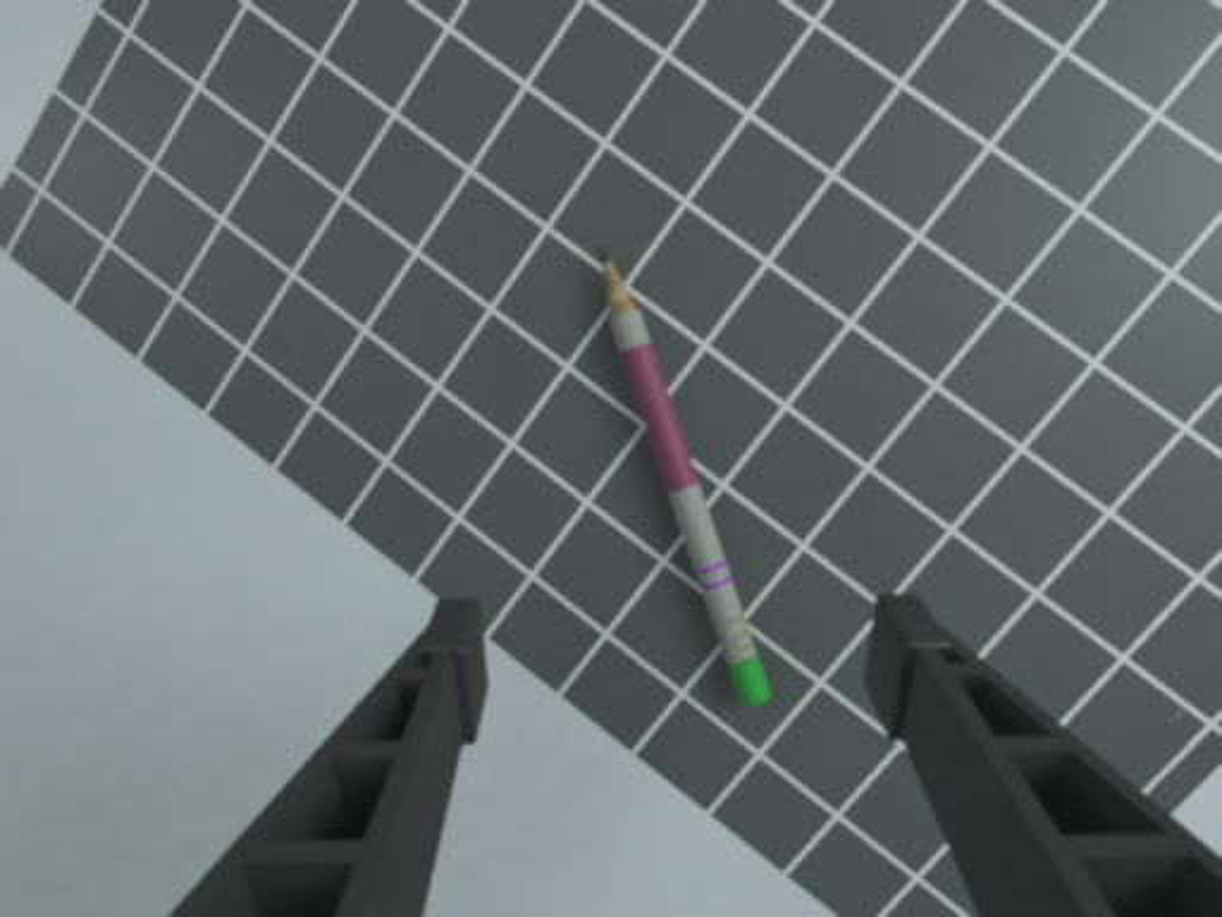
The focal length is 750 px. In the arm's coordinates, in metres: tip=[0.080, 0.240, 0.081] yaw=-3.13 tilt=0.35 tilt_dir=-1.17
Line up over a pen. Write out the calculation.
Pen: pixel (686, 490)
Where the gripper would land: (691, 560)
Gap right in the picture ≈ -0.002 m
Gap up in the picture ≈ 0.020 m
Picture right, in the arm's axes = (cos(yaw), sin(yaw)) = (cos(-3.13), sin(-3.13)) = (-1.000, -0.012)
Picture up, in the arm's axes = (-sin(yaw), cos(yaw)) = (0.012, -1.000)
Move = gap right * picture right + gap up * picture up = -0.002 * (-1.000, -0.012) + 0.020 * (0.012, -1.000) = (0.002, -0.020) m
Goal = tip + move = (0.080, 0.240) + (0.002, -0.020) = (0.082, 0.220) m
Distance to move = sqrt(0.002^2 + (-0.020)^2) = 0.02010 m
Lined up before moving (within 0.02 m)? 0.02010 >= 0.02, so no
